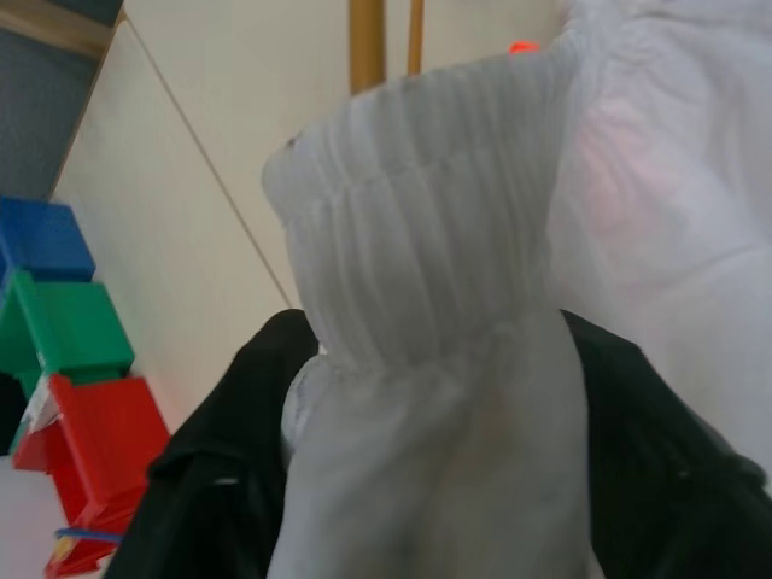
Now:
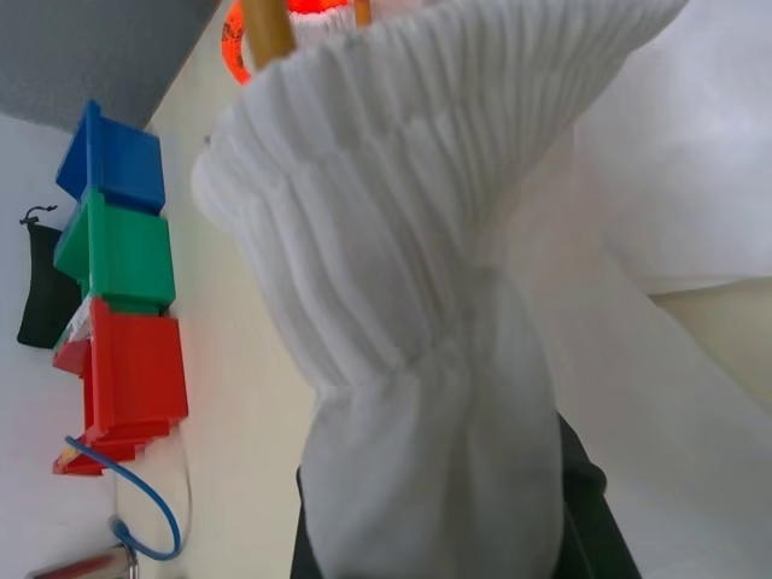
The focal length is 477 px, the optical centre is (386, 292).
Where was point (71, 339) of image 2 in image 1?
[32, 430]
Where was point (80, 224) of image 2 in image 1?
[8, 311]
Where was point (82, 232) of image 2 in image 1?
[13, 317]
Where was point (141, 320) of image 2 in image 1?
[107, 386]
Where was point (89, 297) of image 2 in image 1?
[45, 377]
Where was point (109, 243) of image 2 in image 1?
[49, 318]
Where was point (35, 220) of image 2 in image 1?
out of view
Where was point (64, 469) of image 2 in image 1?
[59, 570]
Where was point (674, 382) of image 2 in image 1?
[645, 240]
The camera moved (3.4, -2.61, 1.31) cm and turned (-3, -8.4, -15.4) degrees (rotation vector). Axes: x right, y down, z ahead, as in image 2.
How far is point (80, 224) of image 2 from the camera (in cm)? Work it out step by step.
Same point in image 1: (8, 311)
Lens distortion: small
With the camera's turn undone = (8, 311) rotated by (3, 8.4, 15.4) degrees = (119, 203)
Shift in x = 119 − 80 = 39 px
Pixels from centre = 119 − 386 = -267 px
Depth = (focal length × move right − pixels from centre × move ahead) / shift = (477 × 3.4 − (-267) × 1.31) / 39 = (1621.8 − (-349.77)) / 39 = 1971.57 / 39 = 50.6 cm
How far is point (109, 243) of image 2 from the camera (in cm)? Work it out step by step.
Same point in image 1: (49, 318)
Lens distortion: small
With the camera's turn undone = (49, 318) rotated by (3, 8.4, 15.4) degrees = (151, 218)
Shift in x = 151 − 109 = 42 px
Pixels from centre = 151 − 386 = -235 px
Depth = (focal length × move right − pixels from centre × move ahead) / shift = (477 × 3.4 − (-235) × 1.31) / 42 = (1621.8 − (-307.85)) / 42 = 1929.65 / 42 = 45.9 cm
